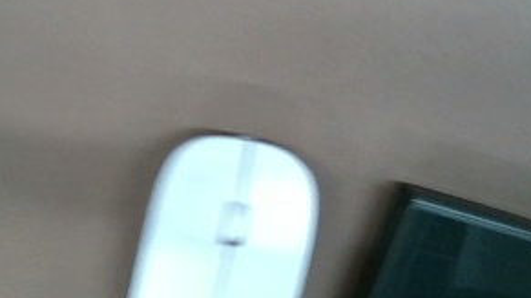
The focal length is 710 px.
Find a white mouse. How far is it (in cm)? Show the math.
Position in the image: (229, 234)
Edges: (137, 255), (302, 293)
Apparent span = √((302 − 137)² + (293 − 255)²) = 169 px
Actual span ≈ 5.9 cm
Depth = focal length × actual span ÷ apparent span = 710 × 5.9 ÷ 169 = 24.8 cm
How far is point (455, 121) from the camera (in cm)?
25.5
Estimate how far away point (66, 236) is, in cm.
26.5
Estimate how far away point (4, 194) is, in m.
0.260
